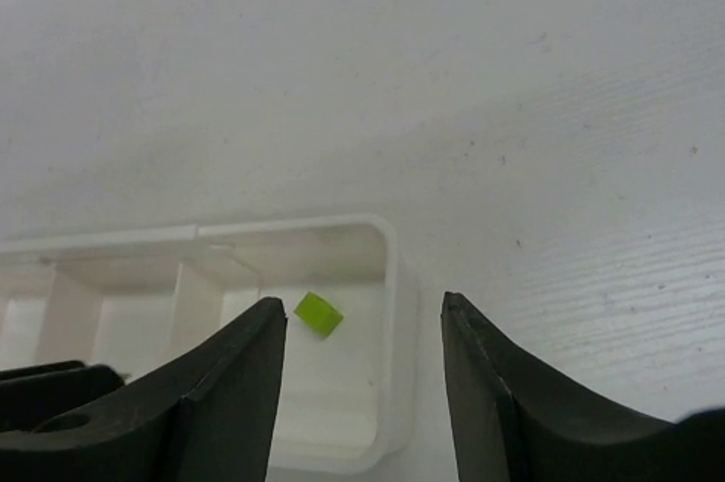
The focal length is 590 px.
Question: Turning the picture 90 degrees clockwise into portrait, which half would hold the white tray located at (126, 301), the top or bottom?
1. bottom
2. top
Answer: 2

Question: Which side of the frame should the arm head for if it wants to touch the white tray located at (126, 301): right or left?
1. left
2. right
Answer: 1

